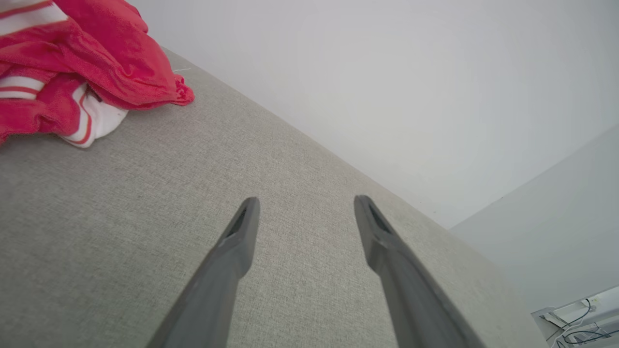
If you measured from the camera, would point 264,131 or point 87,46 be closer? point 87,46
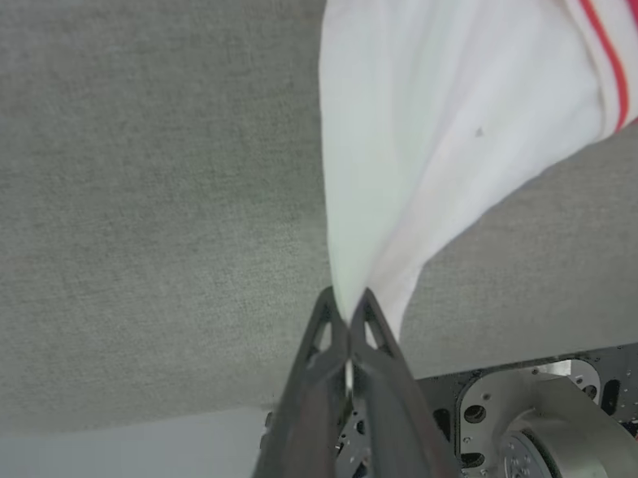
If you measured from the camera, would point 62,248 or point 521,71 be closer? point 521,71
